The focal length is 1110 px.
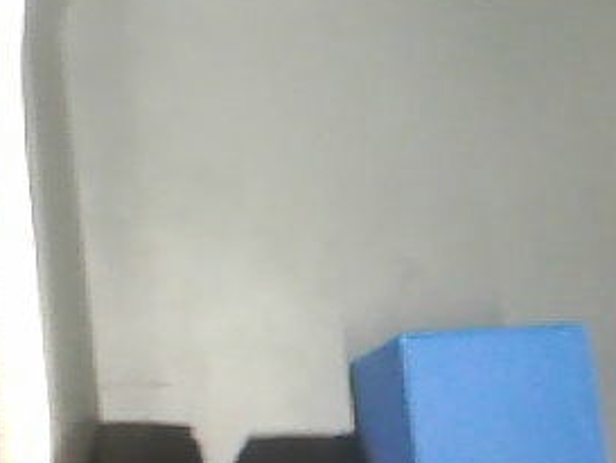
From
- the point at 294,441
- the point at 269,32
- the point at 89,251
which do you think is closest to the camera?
the point at 294,441

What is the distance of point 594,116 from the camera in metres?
0.263

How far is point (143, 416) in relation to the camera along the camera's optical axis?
0.227m

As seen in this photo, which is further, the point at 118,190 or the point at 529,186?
the point at 529,186

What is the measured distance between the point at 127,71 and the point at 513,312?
0.098 meters

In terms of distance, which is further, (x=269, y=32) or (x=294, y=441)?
(x=269, y=32)

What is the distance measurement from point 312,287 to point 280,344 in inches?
0.56

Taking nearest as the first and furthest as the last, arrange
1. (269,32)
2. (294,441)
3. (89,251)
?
1. (294,441)
2. (89,251)
3. (269,32)

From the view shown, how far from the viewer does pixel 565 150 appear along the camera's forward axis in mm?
259

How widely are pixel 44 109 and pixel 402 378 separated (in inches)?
3.61

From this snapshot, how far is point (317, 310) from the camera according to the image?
23.5 cm

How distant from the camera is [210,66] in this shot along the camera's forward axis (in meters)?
0.242

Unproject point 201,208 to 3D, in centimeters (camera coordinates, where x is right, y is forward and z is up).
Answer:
(-2.2, 23.5, 0.5)

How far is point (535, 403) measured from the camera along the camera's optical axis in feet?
0.661

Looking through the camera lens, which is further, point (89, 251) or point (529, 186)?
point (529, 186)

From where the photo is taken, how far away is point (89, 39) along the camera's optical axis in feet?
0.774

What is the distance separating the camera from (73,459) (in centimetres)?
10.4

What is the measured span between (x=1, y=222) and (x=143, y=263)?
0.103 ft

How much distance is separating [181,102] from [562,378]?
0.097 metres

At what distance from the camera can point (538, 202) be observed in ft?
0.834

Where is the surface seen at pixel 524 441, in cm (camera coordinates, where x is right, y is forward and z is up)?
(3.7, 19.9, -3.7)

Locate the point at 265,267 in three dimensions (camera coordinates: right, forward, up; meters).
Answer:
(-0.009, 0.235, -0.008)

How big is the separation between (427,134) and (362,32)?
27mm
